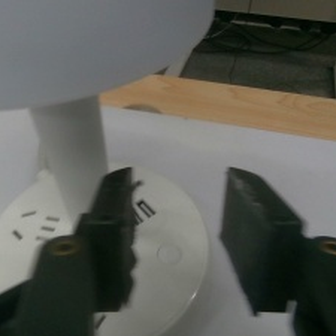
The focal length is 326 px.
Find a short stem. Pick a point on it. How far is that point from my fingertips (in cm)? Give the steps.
Where the fingertips would meet: pixel (172, 198), depth ≈ 11.2 cm
Short stem: pixel (70, 160), depth ≈ 11.4 cm
Forward = object depth - fingertip depth = 11.4 - 11.2 = 0.2 cm
Right of the fingertips ≈ -3.6 cm
Down from the fingertips ≈ -1.3 cm
Straight-line distance = sqrt(forward^2 + right^2 + down^2) = sqrt(0.2^2 + (-3.6)^2 + (-1.3)^2) = 3.8 cm
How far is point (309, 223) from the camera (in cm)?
21.6
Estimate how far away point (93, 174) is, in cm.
12.2
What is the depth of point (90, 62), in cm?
6.5
